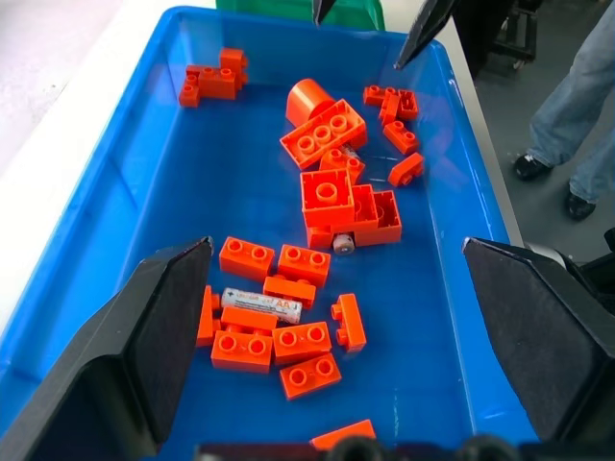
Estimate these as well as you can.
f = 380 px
Q: Check whether point 49,268 lies at a greater depth than point 373,364.
A: Yes
B: No
A: B: No
Q: Find the depth of point 336,224.
A: 34.6 inches
B: 9.0 inches
C: 17.7 inches
A: B: 9.0 inches
Q: Work out how far point 313,121 is from the camera's viewpoint.
A: 22.3 inches
B: 11.2 inches
A: B: 11.2 inches
Q: Find out if point 389,379 is farther than 18 inches from the camera
A: No
B: Yes
A: A: No
Q: Calculate the distance from point 336,224 to point 373,364.
A: 3.3 inches
B: 7.1 inches
A: A: 3.3 inches
Q: Find the distance between point 488,248 and the camera.
A: 13.7 inches
B: 7.0 inches
C: 3.6 inches
D: 26.9 inches
A: C: 3.6 inches
Q: Distance between point 313,121 and point 488,248 please
A: 4.7 inches
B: 8.5 inches
A: B: 8.5 inches
Q: Find the depth of point 486,215.
A: 8.1 inches
B: 4.3 inches
A: A: 8.1 inches
